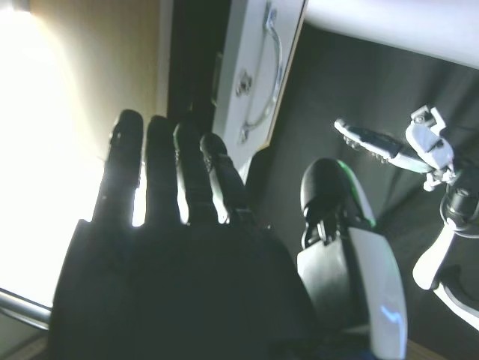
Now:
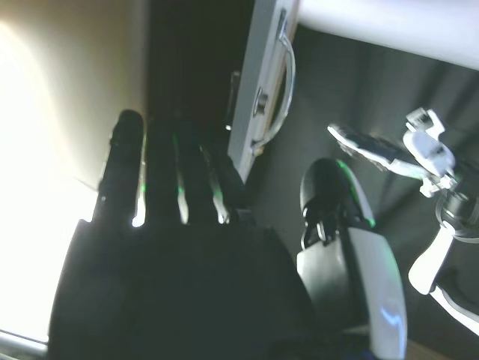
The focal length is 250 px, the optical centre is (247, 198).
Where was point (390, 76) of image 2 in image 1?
[395, 76]
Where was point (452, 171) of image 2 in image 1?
[452, 165]
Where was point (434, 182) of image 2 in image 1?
[437, 178]
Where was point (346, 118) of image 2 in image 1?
[352, 117]
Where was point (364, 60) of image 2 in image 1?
[370, 59]
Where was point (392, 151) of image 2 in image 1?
[394, 145]
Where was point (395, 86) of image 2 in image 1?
[401, 85]
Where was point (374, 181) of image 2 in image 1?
[379, 179]
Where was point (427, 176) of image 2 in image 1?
[430, 171]
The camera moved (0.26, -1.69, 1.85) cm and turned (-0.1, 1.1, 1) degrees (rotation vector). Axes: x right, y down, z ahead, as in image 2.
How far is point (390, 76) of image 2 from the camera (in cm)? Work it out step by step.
Same point in image 1: (395, 76)
Lens distortion: small
With the camera's turn undone = (395, 76) rotated by (0.1, -1.1, -1) degrees = (387, 74)
Disparity in x = 387 − 390 = -3 px, too small to triangulate
Depth by eye ≈ 75.8 cm
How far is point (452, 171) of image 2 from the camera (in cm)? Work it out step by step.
Same point in image 1: (452, 165)
Lens distortion: too large to triangulate
Depth by eye ≈ 42.3 cm
